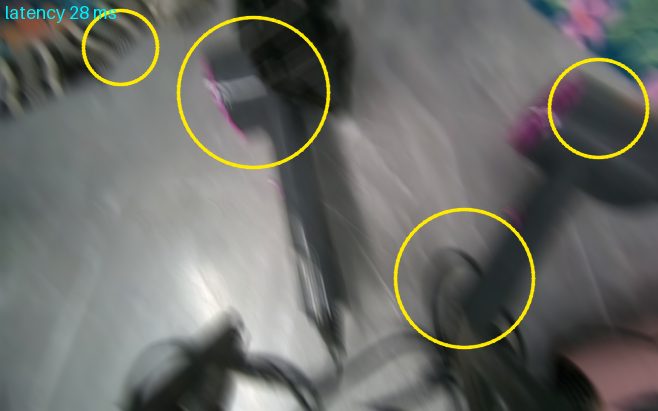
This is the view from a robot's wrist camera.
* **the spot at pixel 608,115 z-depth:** 18.8cm
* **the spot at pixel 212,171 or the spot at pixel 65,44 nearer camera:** the spot at pixel 212,171
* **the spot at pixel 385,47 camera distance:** 30.3cm
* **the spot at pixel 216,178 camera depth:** 25.2cm
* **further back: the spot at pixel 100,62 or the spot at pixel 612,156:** the spot at pixel 100,62
